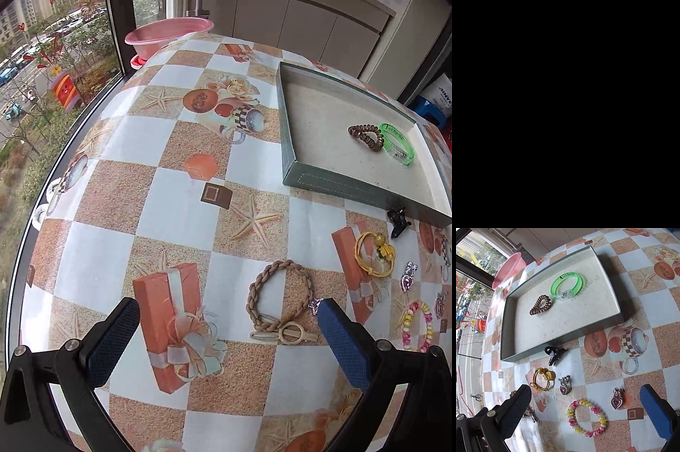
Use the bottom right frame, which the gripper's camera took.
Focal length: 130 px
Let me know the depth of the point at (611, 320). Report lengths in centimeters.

19 cm.

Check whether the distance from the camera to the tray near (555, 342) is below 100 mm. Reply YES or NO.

NO.

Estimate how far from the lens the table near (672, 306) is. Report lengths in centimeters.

16 cm.

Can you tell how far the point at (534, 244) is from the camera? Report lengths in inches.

44 in.

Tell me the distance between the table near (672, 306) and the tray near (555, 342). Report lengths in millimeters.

219 mm.

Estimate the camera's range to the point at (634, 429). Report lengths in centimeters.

14 cm.

